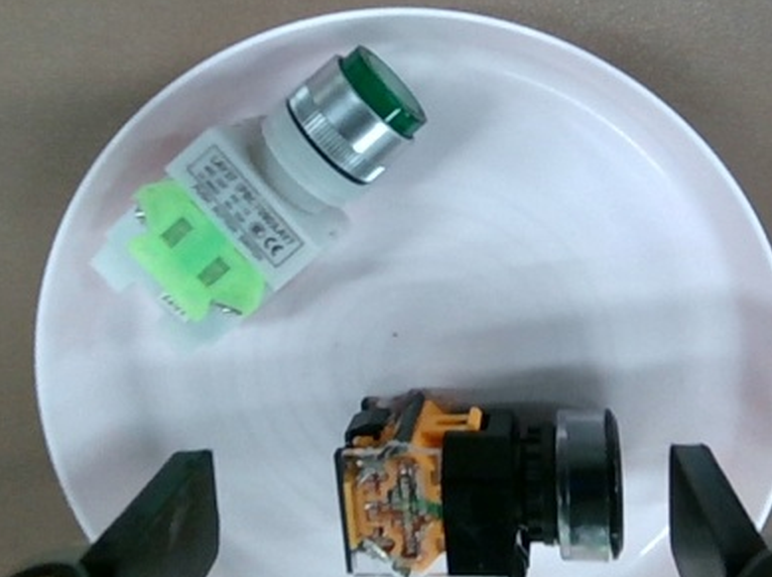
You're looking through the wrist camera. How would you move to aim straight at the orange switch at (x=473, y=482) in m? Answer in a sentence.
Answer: The offset is 0.007m to the right and 0.012m down.
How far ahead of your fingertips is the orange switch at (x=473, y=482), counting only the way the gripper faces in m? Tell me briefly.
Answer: Approximately 0.013m.
